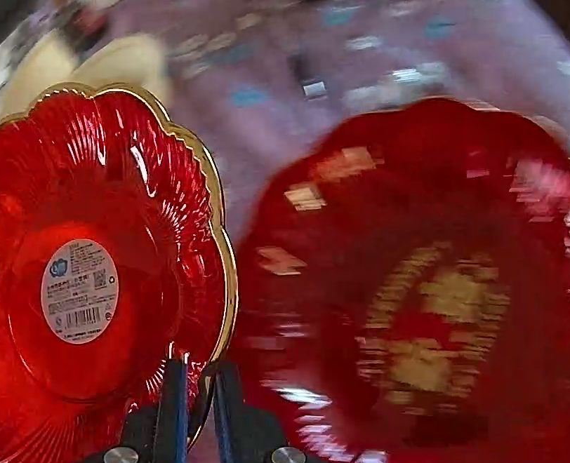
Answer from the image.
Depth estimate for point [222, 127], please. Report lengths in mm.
317 millimetres
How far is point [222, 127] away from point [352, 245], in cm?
15.0 centimetres
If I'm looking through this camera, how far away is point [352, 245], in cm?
22.4 centimetres
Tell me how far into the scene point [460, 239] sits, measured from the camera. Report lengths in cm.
21.1 centimetres
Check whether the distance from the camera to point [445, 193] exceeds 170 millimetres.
Yes
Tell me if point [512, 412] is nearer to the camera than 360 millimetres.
Yes
